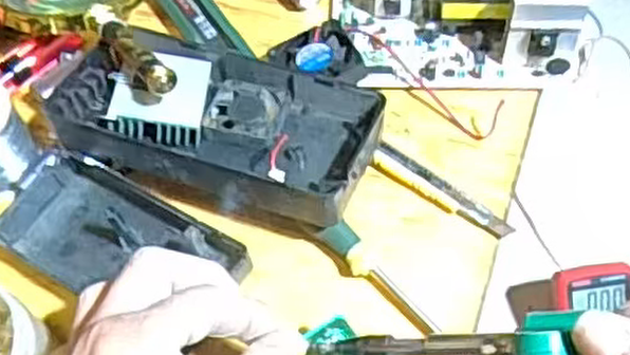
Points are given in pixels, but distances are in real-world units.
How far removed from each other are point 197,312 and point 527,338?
0.135 meters

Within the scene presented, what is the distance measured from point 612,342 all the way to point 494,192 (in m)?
0.191

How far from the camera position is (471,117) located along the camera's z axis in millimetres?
474

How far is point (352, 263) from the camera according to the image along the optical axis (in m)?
0.417

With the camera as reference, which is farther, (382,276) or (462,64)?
(462,64)

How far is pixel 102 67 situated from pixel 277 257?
148mm

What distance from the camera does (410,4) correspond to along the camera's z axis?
1.648 ft

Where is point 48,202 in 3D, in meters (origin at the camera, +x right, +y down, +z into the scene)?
(-0.146, 0.014, 0.457)

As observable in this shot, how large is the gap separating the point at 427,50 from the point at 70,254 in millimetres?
239

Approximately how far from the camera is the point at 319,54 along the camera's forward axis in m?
0.483

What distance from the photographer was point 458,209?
43.7cm

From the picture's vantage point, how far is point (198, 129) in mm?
443

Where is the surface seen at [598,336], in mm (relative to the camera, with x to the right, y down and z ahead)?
(97, 55, 263)

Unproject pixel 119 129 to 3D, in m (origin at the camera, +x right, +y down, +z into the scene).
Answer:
(-0.102, -0.025, 0.437)

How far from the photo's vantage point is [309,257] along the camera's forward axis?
439 millimetres

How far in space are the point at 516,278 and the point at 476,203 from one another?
0.596 m

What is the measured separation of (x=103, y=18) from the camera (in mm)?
467

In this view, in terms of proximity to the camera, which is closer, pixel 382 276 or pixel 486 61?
pixel 382 276

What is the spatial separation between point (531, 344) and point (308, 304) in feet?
0.514

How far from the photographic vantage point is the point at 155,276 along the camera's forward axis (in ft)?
1.142
